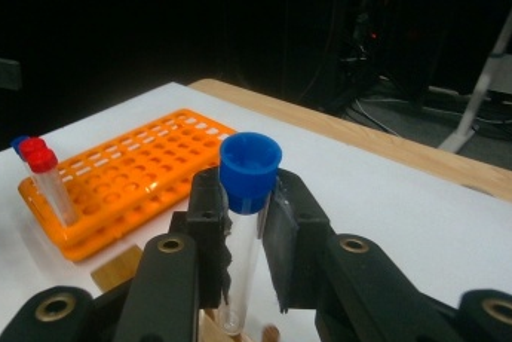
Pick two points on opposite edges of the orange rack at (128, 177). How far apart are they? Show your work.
True size ≈ 24.0 cm
Edge pixels: (41, 225), (232, 129)
Apparent size = √((232 − 41)² + (225 − 129)²) = 214 px
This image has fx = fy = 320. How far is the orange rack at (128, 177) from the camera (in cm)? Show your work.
Distance from the camera = focal length × true size ÷ apparent size = 320 × 24.0 ÷ 214 = 35.9 cm
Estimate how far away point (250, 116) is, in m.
0.538
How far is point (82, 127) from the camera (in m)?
0.553
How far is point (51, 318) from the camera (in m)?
0.054
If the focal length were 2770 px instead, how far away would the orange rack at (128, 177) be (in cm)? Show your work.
Distance from the camera = focal length × true size ÷ apparent size = 2770 × 24.0 ÷ 214 = 310.7 cm
